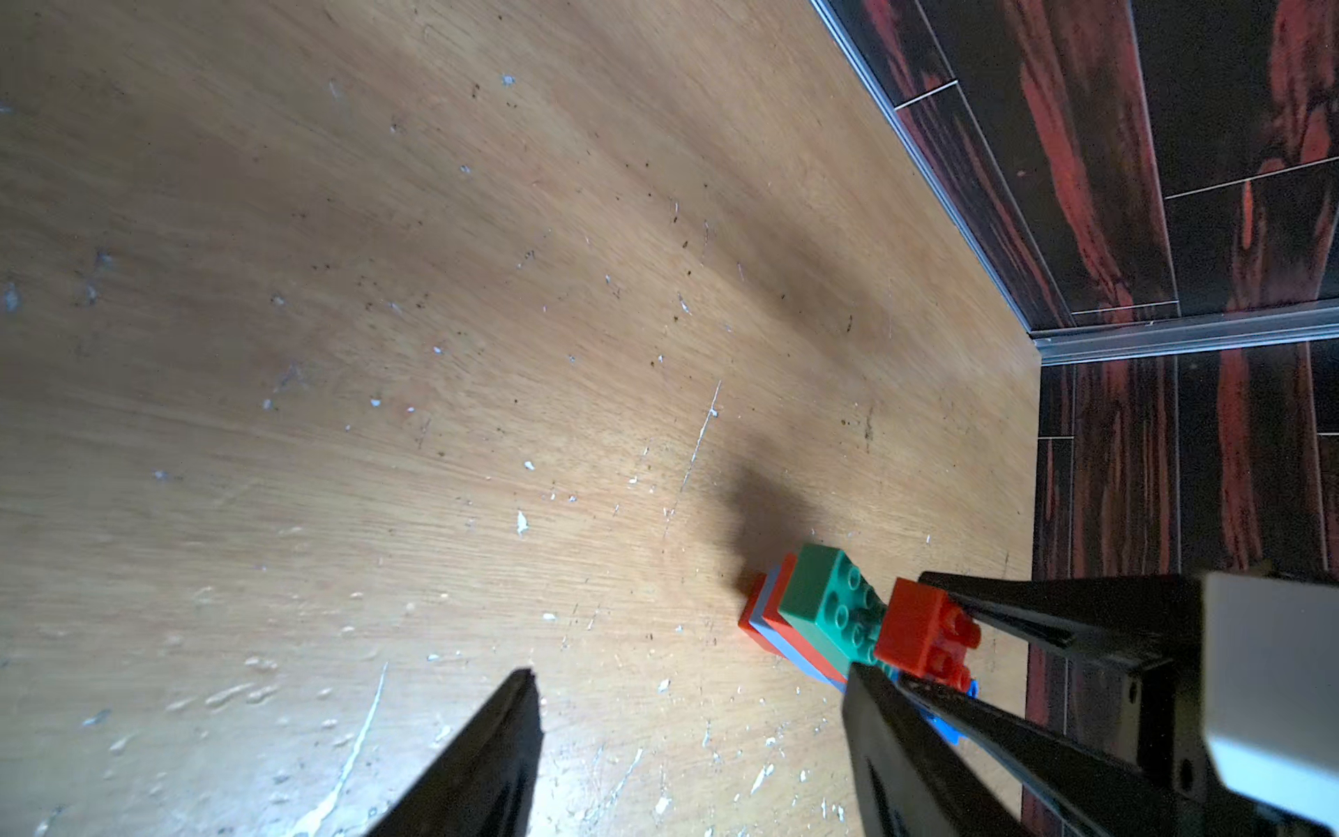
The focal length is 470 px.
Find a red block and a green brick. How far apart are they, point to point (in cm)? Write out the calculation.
Red block: at (927, 635), depth ≈ 17.8 cm
Green brick: at (834, 608), depth ≈ 19.3 cm
Difference across the image ≈ 3.1 cm
Depth difference = 19.3 − 17.8 = 1.5 cm
Total distance = √(difference across the image² + depth difference²) = √(3.1² + 1.5²) = 3.4 cm
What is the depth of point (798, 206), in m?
0.319
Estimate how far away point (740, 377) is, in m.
0.273
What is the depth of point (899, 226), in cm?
42.8
